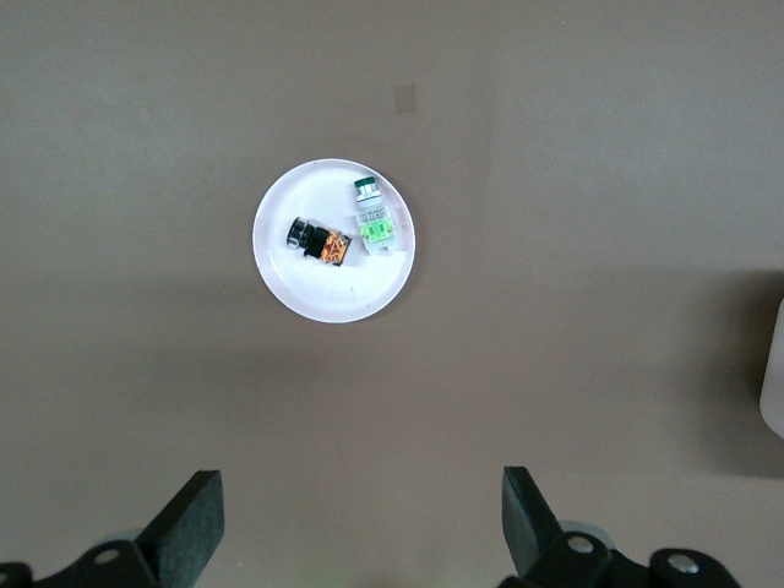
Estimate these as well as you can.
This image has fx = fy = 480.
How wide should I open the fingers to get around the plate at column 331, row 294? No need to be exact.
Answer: Approximately 19 cm
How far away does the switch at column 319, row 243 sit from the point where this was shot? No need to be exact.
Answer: Approximately 53 cm
